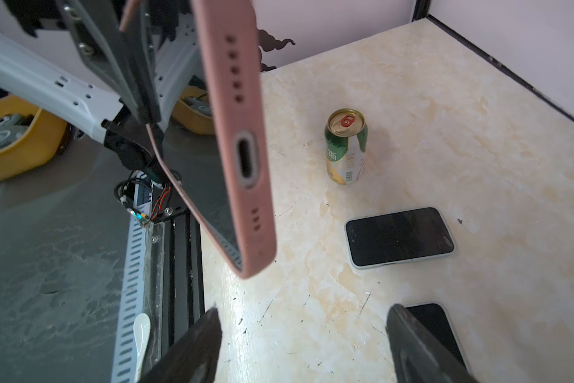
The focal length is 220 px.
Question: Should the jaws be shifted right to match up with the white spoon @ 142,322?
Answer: no

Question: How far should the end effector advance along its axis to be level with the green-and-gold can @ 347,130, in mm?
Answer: approximately 260 mm

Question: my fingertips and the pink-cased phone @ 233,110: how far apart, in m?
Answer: approximately 0.084 m

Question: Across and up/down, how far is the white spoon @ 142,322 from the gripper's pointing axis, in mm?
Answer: left 228 mm, down 216 mm

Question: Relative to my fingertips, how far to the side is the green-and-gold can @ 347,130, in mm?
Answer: right 66 mm

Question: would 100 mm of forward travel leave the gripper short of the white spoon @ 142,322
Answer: yes

